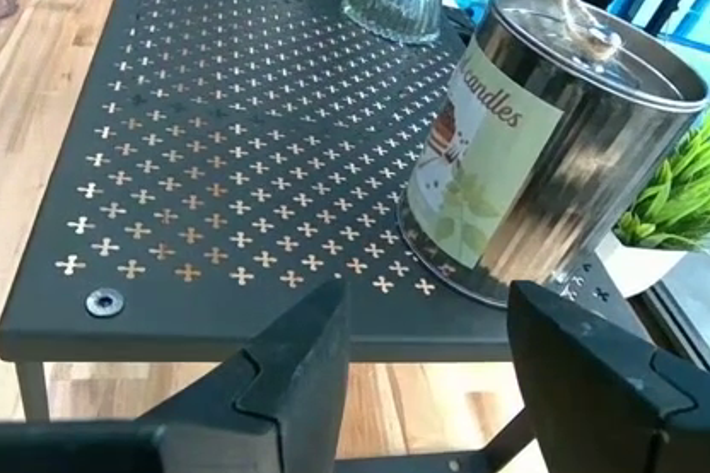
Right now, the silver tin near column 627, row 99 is 8.3 cm from the gripper tips.
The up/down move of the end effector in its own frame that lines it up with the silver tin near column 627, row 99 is 3.0 cm up.
